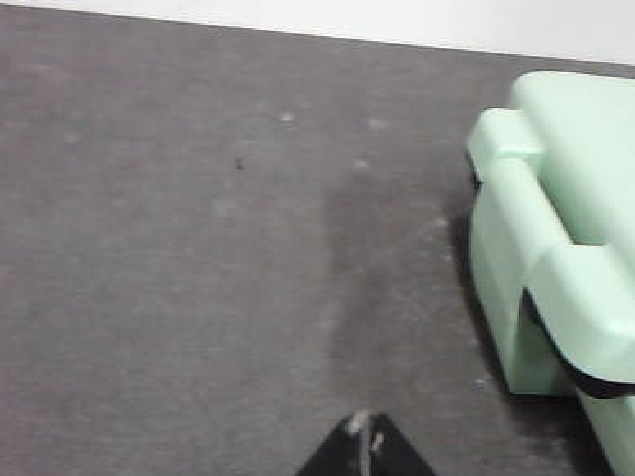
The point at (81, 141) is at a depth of 46.7 cm.
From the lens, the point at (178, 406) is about 28.6 cm away.
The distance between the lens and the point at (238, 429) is 27.8 cm.
